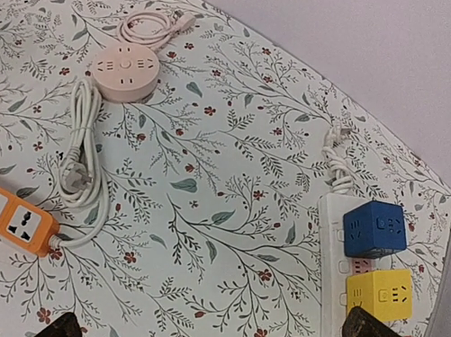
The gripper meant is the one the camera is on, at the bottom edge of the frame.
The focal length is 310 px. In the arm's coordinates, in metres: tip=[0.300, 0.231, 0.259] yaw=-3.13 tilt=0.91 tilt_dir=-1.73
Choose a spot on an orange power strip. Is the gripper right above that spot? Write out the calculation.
Orange power strip: at (22, 224)
Where the gripper would land: (163, 319)
Gap right in the image ≈ -0.163 m
Gap up in the image ≈ 0.089 m
Image right, in the arm's axes = (cos(yaw), sin(yaw)) = (cos(-3.13), sin(-3.13)) = (-1.000, -0.012)
Image up, in the arm's axes = (-sin(yaw), cos(yaw)) = (0.012, -1.000)
Move = gap right * image right + gap up * image up = -0.163 * (-1.000, -0.012) + 0.089 * (0.012, -1.000) = (0.164, -0.087) m
Target = tip + move = (0.300, 0.231) + (0.164, -0.087) = (0.464, 0.144) m
Length of the move = sqrt(0.164^2 + (-0.087)^2) = 0.186 m
Lined up (within 0.02 m)? 0.186 >= 0.02, so no
